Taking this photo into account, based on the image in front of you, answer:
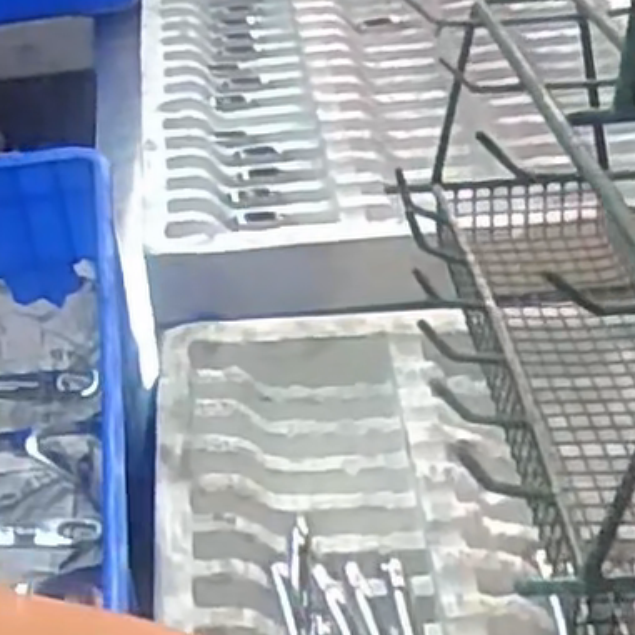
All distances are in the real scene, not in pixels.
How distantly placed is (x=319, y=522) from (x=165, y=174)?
1.329ft

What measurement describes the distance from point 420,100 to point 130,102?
1.586 ft

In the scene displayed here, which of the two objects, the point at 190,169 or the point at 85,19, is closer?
the point at 190,169

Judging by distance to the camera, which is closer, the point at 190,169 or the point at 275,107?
the point at 190,169

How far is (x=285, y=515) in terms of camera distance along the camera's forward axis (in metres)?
0.797

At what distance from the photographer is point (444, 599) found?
2.428 feet

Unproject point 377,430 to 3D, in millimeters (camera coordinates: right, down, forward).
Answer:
(43, 83, 870)

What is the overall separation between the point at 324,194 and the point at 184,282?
0.164 m

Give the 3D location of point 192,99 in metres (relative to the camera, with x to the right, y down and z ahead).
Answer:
(-0.133, -0.234, 1.192)

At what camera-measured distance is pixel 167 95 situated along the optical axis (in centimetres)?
119.2

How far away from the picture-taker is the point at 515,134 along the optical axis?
1.081 meters

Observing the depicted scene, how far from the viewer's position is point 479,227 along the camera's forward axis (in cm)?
70.5

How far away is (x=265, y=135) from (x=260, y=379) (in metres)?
0.341

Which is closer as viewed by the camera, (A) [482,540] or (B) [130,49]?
(A) [482,540]

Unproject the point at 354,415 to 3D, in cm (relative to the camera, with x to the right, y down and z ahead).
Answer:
(2.6, 7.3, 87.9)

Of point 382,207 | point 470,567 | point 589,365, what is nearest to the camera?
point 589,365

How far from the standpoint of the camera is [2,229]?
0.883m

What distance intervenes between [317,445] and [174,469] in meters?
0.115

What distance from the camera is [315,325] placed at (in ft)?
2.930

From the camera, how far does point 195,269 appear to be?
99.2 centimetres

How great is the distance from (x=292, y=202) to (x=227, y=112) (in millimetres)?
172

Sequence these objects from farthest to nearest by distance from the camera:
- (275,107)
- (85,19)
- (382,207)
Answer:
(85,19)
(275,107)
(382,207)

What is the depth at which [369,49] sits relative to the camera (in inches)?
49.56
